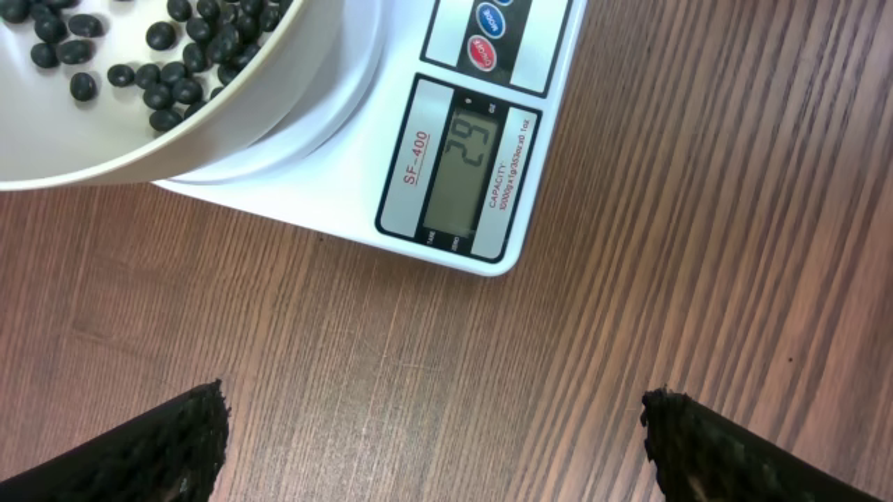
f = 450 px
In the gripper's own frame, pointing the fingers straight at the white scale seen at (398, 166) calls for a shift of 20 millimetres left and 22 millimetres up.
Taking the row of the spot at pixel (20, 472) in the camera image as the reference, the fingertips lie above it.
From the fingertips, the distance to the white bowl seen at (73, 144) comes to 166 millimetres.
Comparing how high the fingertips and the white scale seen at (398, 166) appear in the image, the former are lower.
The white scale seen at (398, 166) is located 116 millimetres from the end effector's fingertips.
